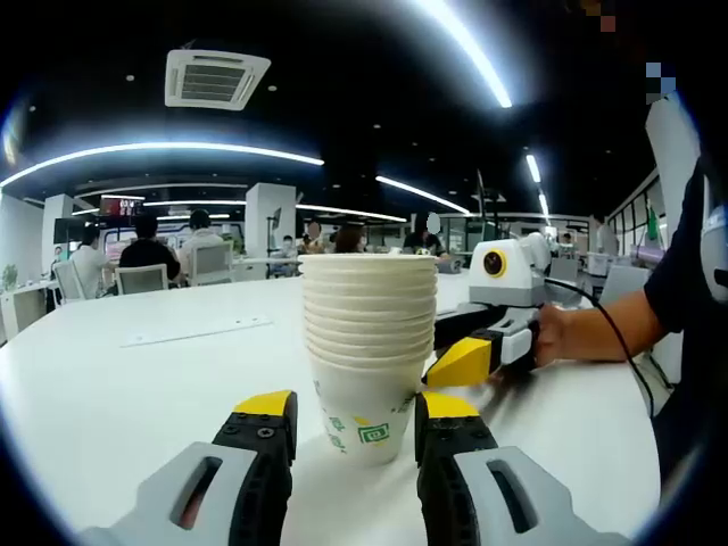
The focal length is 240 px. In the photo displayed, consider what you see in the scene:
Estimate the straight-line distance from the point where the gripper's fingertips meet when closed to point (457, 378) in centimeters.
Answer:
6.5

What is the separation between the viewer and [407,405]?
0.370ft

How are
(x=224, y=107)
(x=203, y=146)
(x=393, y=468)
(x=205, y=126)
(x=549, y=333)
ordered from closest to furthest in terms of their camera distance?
1. (x=393, y=468)
2. (x=549, y=333)
3. (x=224, y=107)
4. (x=205, y=126)
5. (x=203, y=146)

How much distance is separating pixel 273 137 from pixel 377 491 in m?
3.93

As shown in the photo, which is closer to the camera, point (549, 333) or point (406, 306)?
point (406, 306)

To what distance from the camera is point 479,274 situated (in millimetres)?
222

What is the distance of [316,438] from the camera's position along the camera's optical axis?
148mm

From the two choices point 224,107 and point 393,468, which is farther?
point 224,107

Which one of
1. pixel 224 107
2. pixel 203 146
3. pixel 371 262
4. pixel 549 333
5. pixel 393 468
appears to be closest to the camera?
pixel 371 262

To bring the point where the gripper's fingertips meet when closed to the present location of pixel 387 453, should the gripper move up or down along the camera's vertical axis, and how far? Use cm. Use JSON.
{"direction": "down", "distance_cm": 5.2}

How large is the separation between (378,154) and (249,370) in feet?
13.98

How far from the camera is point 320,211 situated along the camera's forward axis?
18.003ft

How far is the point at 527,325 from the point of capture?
15.7cm

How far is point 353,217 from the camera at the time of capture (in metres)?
5.42

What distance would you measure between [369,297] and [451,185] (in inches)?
225.88

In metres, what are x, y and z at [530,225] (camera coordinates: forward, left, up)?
(4.920, -4.342, 1.532)

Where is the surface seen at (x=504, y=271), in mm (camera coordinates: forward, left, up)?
(197, -134, 13)

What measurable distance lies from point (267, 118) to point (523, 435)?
3.52 m

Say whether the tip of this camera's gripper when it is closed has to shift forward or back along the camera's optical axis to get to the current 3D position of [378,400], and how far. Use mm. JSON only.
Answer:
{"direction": "back", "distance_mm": 20}

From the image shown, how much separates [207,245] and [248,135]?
81.42 inches

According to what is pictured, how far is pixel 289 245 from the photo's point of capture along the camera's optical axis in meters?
4.38

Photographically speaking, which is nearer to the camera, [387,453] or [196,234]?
[387,453]

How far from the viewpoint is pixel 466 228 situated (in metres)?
4.95

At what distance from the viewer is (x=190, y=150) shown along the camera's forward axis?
9.483 ft

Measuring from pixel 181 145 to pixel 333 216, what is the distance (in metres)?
3.73

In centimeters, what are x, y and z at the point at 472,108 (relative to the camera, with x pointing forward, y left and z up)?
(209.8, -135.2, 213.9)

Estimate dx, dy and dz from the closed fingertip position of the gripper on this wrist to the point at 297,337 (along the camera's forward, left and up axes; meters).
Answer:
(0.228, 0.093, -0.028)
